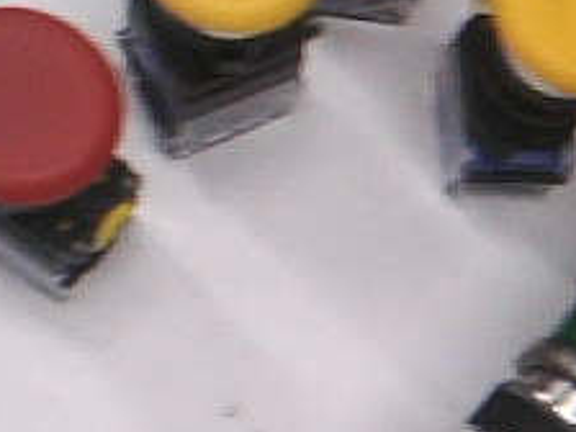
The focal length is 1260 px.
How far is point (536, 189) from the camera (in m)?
0.33
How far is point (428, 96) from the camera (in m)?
0.33
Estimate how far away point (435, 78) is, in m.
0.33
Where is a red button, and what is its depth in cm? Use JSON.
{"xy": [16, 99], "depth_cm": 23.4}
